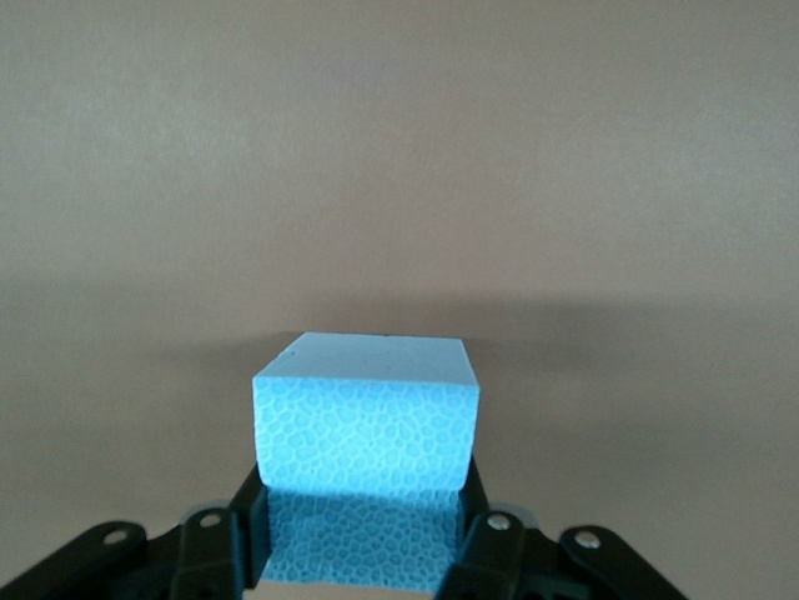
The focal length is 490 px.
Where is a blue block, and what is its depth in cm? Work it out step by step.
Location: (367, 418)
Edges: (257, 456), (467, 466)
Size in the image = sqrt((467 - 257)^2 + (466 - 456)^2) = 210 px
Physical size ≈ 5.7 cm
Depth = focal length * physical size / size in the image = 490 * 5.7 / 210 = 13.3 cm
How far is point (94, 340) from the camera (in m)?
0.20
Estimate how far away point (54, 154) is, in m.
0.19
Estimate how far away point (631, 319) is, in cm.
21.0
